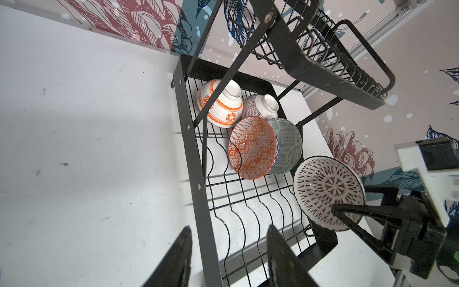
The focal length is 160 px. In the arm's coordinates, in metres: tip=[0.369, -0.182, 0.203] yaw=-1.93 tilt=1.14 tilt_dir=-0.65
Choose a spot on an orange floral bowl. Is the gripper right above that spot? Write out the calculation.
Orange floral bowl: at (225, 112)
Going straight down, the gripper lands at: (157, 247)
Gap right in the picture: about 0.071 m
Gap up in the picture: about 0.220 m
Picture right, in the arm's axes = (cos(yaw), sin(yaw)) = (cos(-1.93), sin(-1.93)) = (-0.352, -0.936)
Picture up, in the arm's axes = (-sin(yaw), cos(yaw)) = (0.936, -0.352)
Move = gap right * picture right + gap up * picture up = 0.071 * (-0.352, -0.936) + 0.220 * (0.936, -0.352) = (0.181, -0.144) m
New position = tip + move = (0.369, -0.182) + (0.181, -0.144) = (0.550, -0.326) m
Distance to move = sqrt(0.181^2 + (-0.144)^2) = 0.231 m
Lined up (within 0.02 m)? 0.231 >= 0.02, so no
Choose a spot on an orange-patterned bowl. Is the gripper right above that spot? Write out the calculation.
Orange-patterned bowl: at (252, 144)
Going straight down, the gripper lands at: (157, 247)
Gap right in the picture: about 0.150 m
Gap up in the picture: about 0.181 m
Picture right, in the arm's axes = (cos(yaw), sin(yaw)) = (cos(-1.93), sin(-1.93)) = (-0.352, -0.936)
Picture up, in the arm's axes = (-sin(yaw), cos(yaw)) = (0.936, -0.352)
Move = gap right * picture right + gap up * picture up = 0.150 * (-0.352, -0.936) + 0.181 * (0.936, -0.352) = (0.117, -0.204) m
New position = tip + move = (0.369, -0.182) + (0.117, -0.204) = (0.486, -0.386) m
Distance to move = sqrt(0.117^2 + (-0.204)^2) = 0.235 m
Lined up (within 0.02 m)? 0.235 >= 0.02, so no
